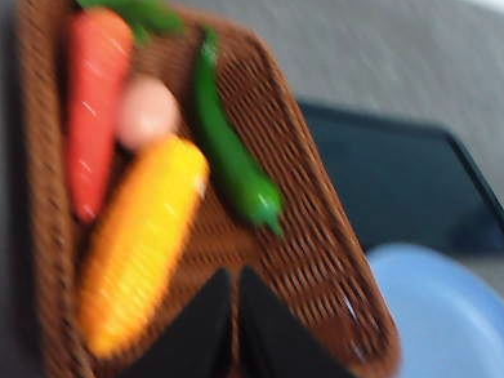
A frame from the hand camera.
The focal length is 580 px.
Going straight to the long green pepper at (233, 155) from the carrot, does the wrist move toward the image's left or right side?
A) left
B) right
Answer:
B
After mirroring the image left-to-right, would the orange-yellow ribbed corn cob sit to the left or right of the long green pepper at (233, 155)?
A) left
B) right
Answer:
B
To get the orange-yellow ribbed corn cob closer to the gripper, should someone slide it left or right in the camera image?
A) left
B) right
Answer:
B
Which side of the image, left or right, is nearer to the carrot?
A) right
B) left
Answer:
B
